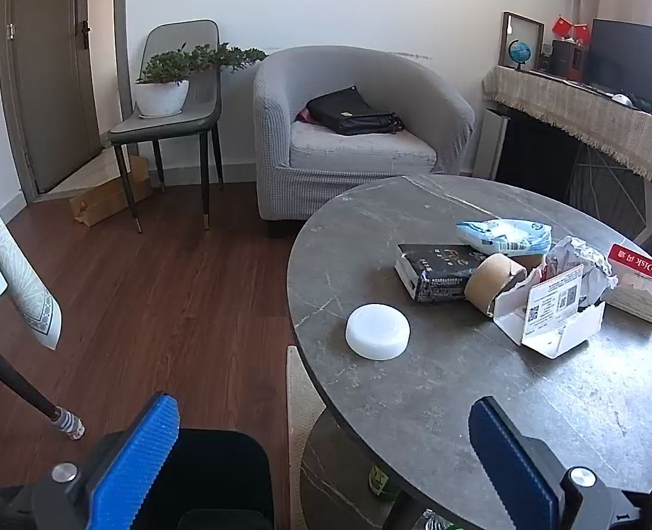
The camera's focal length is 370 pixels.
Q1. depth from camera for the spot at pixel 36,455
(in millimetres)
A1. 556

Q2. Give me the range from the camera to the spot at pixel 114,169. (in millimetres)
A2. 2029

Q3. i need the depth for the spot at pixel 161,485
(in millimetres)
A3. 466

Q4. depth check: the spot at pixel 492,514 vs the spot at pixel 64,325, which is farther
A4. spot at pixel 64,325

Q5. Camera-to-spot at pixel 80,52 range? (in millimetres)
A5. 1831

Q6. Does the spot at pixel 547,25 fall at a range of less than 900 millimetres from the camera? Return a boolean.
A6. false

